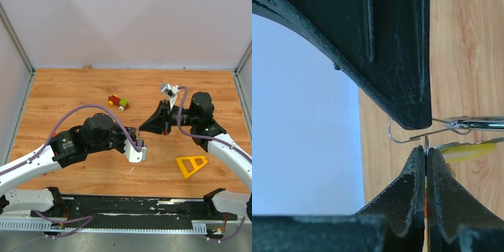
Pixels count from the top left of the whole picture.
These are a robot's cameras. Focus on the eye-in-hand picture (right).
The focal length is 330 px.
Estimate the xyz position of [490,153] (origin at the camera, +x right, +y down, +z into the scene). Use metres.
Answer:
(0.159, 0.039, 0.446)

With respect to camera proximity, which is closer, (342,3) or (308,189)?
(342,3)

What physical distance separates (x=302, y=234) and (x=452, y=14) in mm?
513

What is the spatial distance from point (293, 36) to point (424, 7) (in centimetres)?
62.5

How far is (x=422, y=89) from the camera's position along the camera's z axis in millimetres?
140

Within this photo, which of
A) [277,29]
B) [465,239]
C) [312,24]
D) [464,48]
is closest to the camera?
[465,239]

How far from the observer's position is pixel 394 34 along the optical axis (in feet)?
0.45

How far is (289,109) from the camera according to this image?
2.301ft

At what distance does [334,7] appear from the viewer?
133 mm

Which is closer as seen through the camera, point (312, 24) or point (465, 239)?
point (465, 239)

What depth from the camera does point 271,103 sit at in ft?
2.25

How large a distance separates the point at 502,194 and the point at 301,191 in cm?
42.3

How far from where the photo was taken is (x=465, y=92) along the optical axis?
1.583ft

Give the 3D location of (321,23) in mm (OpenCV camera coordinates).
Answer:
(-22, -41, 133)

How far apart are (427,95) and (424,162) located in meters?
0.03

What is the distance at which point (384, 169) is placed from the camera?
67.9cm

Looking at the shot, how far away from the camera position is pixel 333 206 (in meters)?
0.74
